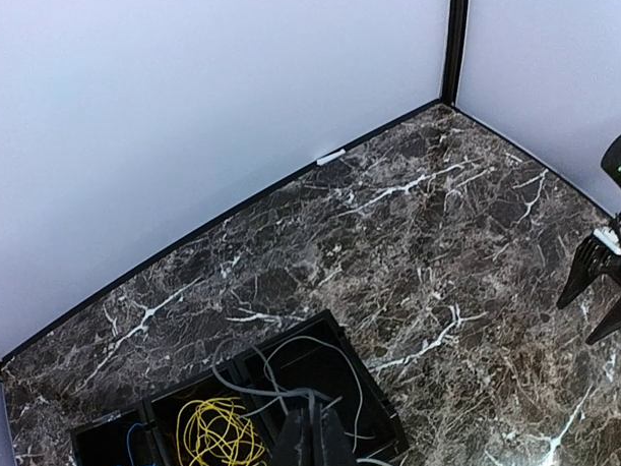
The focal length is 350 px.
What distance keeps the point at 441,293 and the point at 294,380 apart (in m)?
0.232

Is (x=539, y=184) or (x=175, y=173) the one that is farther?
(x=539, y=184)

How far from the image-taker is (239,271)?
20.59 inches

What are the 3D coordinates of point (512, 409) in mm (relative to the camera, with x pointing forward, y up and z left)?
(346, -218, -253)

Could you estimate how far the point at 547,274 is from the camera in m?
0.451

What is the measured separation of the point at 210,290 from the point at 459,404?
0.383 m

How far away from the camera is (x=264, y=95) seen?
0.522 meters

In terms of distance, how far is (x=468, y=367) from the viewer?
391mm

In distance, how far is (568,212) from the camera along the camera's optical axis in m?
0.514

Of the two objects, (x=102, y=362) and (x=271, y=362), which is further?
(x=102, y=362)

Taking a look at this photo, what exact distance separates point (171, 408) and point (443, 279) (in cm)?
39.8

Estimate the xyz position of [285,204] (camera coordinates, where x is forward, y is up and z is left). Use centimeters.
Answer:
(59.8, 5.0, 4.4)

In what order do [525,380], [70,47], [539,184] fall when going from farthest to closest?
[539,184], [525,380], [70,47]

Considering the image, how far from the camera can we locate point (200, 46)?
0.410 meters

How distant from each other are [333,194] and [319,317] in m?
0.274

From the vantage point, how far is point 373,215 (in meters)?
0.560

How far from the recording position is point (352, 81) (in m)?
0.606

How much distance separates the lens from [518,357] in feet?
1.263

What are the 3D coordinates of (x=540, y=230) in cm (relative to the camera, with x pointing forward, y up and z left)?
(50.0, 0.6, -38.6)

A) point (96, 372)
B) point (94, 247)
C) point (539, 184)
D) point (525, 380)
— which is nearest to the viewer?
point (525, 380)

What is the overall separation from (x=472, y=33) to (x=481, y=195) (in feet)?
1.281

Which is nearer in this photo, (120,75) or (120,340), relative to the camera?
(120,75)

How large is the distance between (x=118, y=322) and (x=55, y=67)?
386 mm
